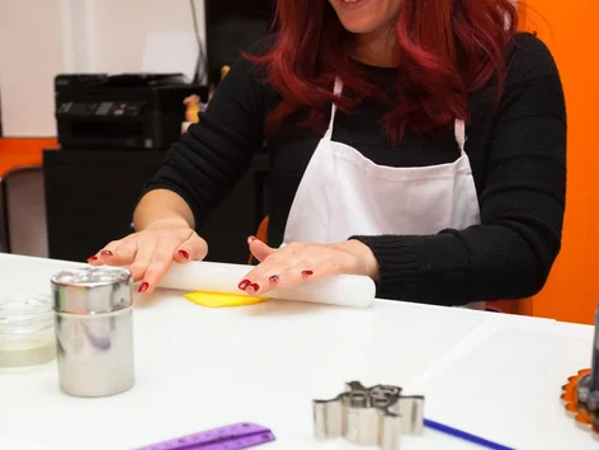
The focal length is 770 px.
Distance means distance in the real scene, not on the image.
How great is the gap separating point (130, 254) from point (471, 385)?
485 millimetres

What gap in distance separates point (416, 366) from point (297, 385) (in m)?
0.12

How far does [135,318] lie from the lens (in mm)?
870

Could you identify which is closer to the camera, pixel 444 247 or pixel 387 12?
pixel 444 247

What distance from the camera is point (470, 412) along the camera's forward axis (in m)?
0.62

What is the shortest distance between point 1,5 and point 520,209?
2.82m

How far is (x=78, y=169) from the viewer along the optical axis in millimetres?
2825

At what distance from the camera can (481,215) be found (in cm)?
122

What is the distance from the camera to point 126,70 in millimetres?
3243

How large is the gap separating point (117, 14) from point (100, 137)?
722mm

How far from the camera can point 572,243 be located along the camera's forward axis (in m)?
2.00

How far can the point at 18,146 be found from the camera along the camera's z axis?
130 inches

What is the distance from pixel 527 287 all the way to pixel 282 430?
25.9 inches

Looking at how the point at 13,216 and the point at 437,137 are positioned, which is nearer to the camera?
the point at 437,137

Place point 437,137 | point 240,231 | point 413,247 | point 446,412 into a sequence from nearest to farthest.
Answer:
point 446,412
point 413,247
point 437,137
point 240,231

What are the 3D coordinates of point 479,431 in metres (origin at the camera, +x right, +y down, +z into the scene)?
(0.13, 0.15, 0.59)

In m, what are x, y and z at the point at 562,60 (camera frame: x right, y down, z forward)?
(0.66, -0.41, 1.96)

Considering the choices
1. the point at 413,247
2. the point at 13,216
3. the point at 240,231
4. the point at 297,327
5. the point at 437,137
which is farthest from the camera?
the point at 13,216

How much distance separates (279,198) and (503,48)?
1.50 ft

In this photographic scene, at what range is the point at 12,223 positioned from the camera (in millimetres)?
3550

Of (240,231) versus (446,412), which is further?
(240,231)

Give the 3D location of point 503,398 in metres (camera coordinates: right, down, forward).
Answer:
(0.17, 0.14, 0.65)

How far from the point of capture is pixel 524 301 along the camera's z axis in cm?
135
